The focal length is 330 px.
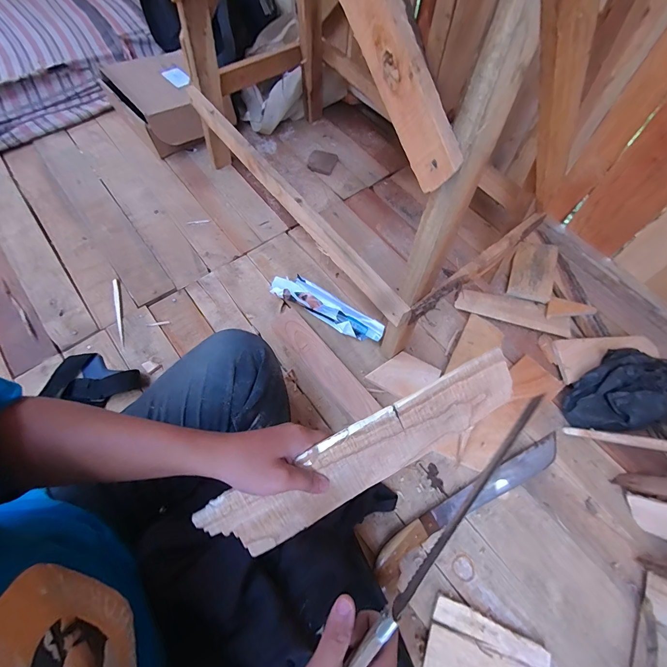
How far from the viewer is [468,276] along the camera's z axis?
0.584 m

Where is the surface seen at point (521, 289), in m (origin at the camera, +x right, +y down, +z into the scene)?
(0.448, -0.105, 0.794)

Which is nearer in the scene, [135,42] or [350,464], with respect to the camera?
[350,464]

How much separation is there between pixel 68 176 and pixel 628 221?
138.8 centimetres

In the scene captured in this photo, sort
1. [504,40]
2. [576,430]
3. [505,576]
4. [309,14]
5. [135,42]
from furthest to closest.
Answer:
1. [135,42]
2. [309,14]
3. [576,430]
4. [505,576]
5. [504,40]

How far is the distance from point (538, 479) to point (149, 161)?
1236mm

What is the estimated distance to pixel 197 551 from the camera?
15.08 inches

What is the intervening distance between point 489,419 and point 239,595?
20.33 inches

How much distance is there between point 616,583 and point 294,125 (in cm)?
131.0

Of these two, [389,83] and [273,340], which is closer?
[389,83]

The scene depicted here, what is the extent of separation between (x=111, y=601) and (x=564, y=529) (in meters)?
0.695

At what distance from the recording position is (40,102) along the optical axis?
0.972m

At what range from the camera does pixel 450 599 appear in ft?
1.748

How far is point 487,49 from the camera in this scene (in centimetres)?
27.3

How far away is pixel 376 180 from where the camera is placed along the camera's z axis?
3.132 feet

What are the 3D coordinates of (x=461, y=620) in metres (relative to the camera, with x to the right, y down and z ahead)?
(0.199, 0.446, 0.517)

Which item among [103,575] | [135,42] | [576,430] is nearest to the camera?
[103,575]

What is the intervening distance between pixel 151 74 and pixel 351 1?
91.4 centimetres

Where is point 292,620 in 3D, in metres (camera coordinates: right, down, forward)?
(-0.045, 0.315, 0.365)

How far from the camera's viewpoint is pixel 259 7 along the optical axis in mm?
1066

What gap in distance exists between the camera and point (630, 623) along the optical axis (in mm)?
535

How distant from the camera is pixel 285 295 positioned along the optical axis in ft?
2.365

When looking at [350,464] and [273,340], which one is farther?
[273,340]
